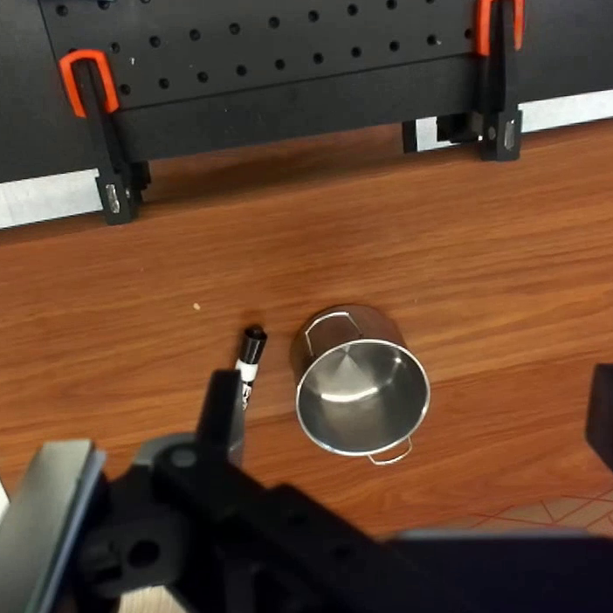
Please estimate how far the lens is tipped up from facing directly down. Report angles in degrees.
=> 25
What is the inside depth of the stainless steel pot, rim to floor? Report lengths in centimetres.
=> 6.3
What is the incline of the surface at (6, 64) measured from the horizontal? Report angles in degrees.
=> 3
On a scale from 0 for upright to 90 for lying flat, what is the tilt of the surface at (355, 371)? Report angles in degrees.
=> 82
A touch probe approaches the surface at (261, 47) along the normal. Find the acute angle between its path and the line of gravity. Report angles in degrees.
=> 1
